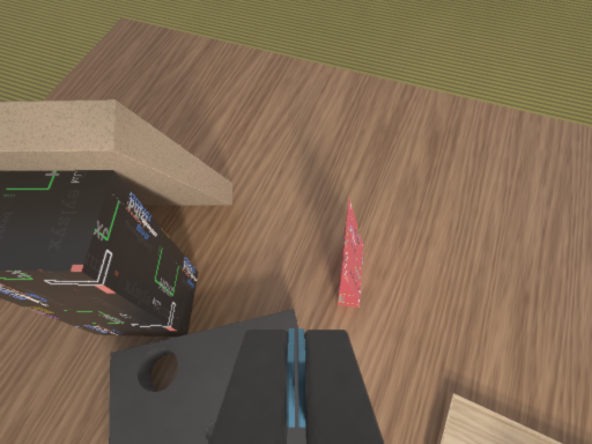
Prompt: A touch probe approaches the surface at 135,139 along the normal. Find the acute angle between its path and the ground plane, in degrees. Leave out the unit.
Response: 0

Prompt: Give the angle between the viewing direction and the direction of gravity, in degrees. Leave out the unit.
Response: 28

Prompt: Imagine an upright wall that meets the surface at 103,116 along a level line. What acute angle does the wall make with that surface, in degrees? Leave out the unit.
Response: 66

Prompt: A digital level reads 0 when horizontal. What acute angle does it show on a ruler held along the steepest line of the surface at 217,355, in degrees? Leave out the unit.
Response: 0

